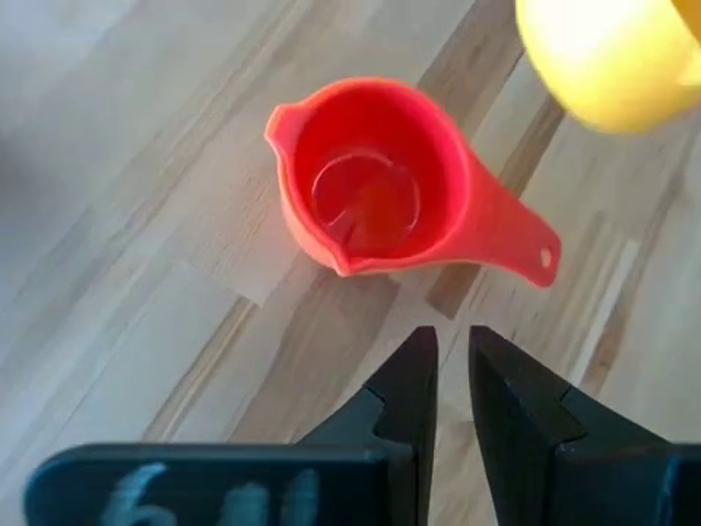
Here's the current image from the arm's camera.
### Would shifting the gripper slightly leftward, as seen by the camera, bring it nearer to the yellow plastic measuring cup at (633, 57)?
no

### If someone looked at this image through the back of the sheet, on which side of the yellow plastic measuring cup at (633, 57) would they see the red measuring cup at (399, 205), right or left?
right

